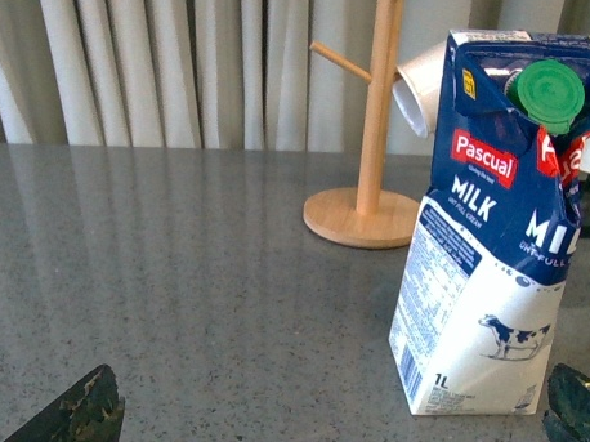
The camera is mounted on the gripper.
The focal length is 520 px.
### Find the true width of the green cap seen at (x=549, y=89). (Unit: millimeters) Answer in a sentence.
The green cap seen at (x=549, y=89) is approximately 30 mm in width.

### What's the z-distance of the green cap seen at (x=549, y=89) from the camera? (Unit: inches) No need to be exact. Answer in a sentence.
The distance from the camera to the green cap seen at (x=549, y=89) is 9 in.

